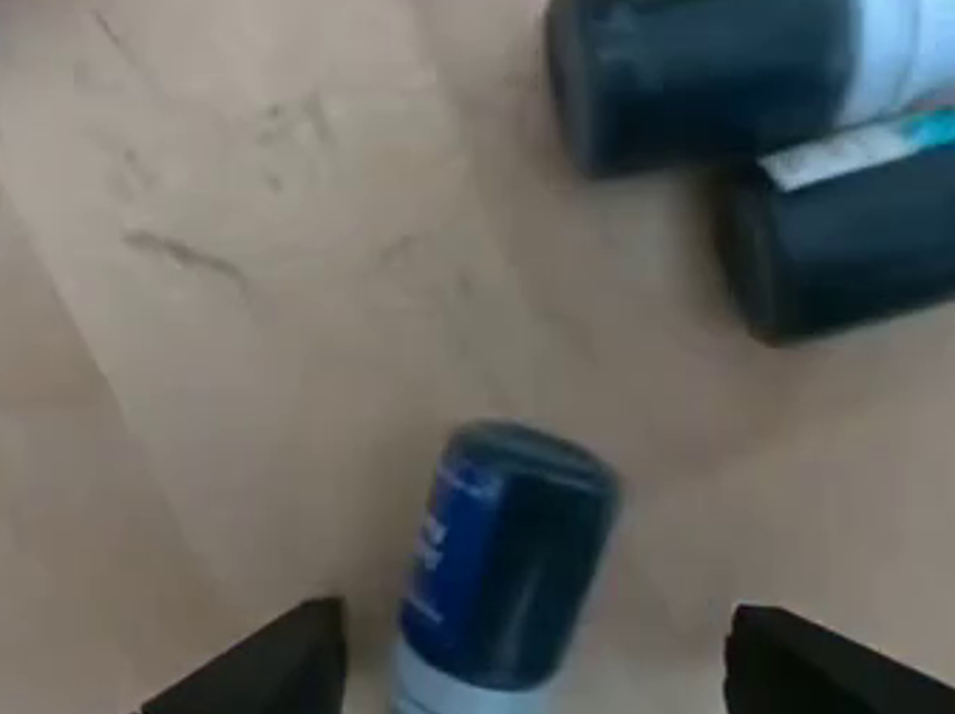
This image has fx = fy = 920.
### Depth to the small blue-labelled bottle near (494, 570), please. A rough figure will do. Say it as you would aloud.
Nine centimetres.

